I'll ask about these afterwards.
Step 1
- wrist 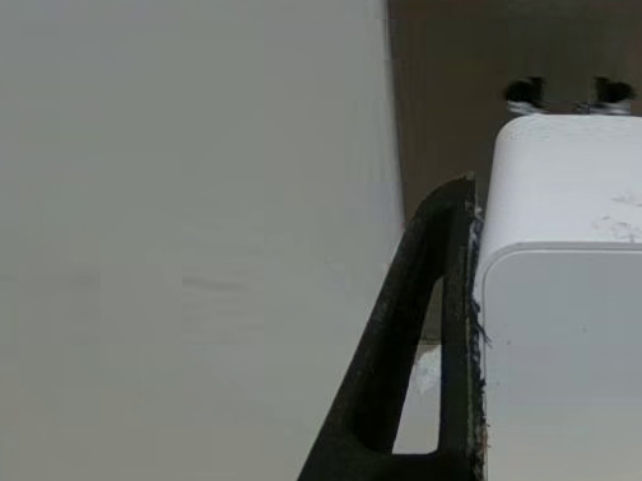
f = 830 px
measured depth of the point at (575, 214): 9 centimetres
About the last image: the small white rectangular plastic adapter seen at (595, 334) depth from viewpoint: 9 centimetres
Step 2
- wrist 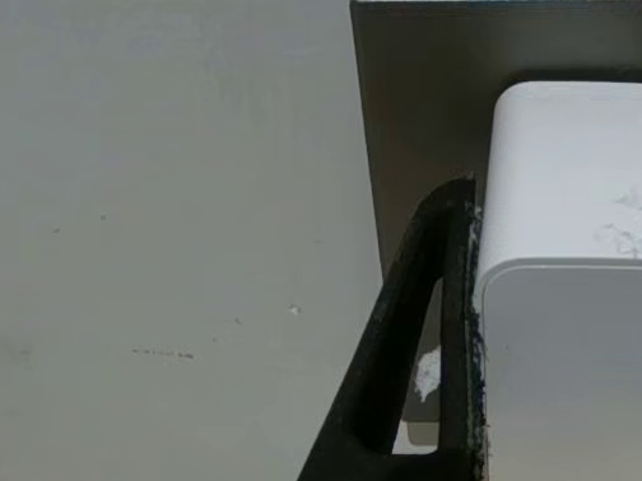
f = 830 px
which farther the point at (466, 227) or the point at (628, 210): the point at (466, 227)
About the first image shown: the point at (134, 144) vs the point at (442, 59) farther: the point at (134, 144)
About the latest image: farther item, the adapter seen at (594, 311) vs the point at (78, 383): the point at (78, 383)
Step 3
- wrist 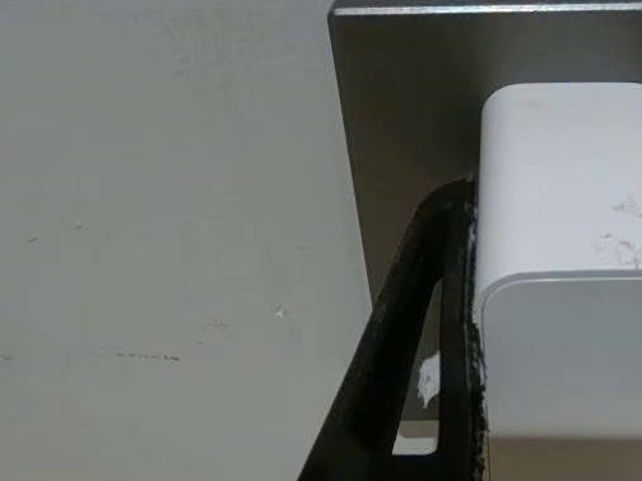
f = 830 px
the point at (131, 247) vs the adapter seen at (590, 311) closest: the adapter seen at (590, 311)
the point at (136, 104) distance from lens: 16 centimetres
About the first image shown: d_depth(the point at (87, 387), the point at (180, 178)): 4 centimetres
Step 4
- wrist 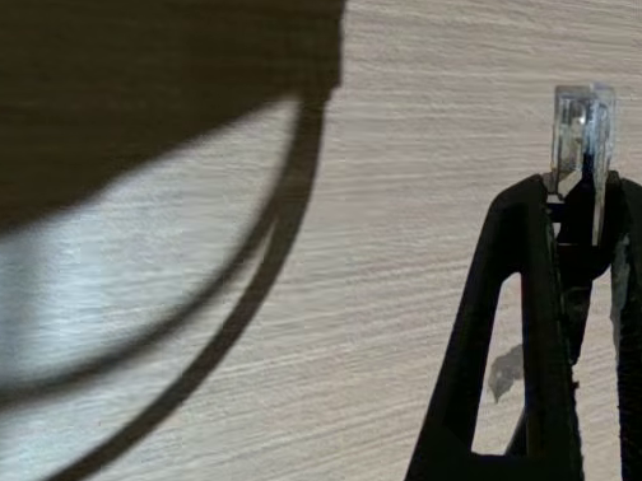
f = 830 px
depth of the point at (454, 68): 23 centimetres
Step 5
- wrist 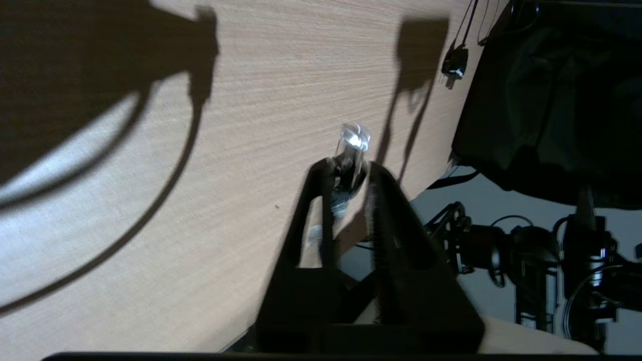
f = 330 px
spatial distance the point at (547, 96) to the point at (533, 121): 4 centimetres
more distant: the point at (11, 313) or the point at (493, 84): the point at (493, 84)
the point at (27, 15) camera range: 12 centimetres
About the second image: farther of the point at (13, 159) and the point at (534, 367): the point at (13, 159)
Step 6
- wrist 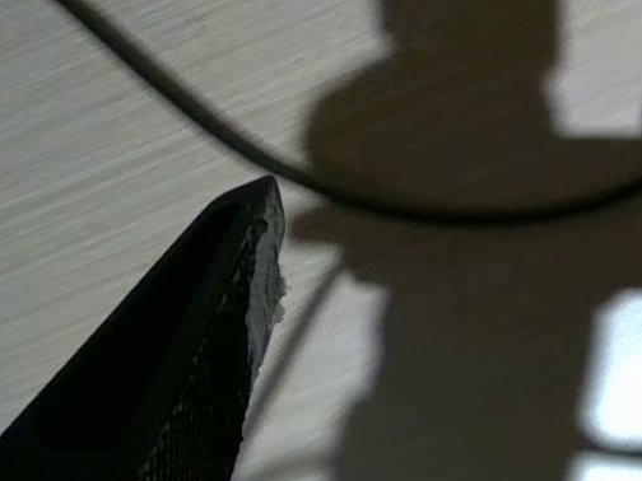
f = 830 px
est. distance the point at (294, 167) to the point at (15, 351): 14 centimetres
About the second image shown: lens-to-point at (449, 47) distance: 13 centimetres
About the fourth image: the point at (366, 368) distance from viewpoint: 24 centimetres
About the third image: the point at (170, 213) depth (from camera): 17 centimetres
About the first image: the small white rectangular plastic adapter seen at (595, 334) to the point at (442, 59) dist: 9 centimetres
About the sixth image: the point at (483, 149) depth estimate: 33 centimetres
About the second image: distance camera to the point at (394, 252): 16 centimetres
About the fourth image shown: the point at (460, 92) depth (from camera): 23 centimetres
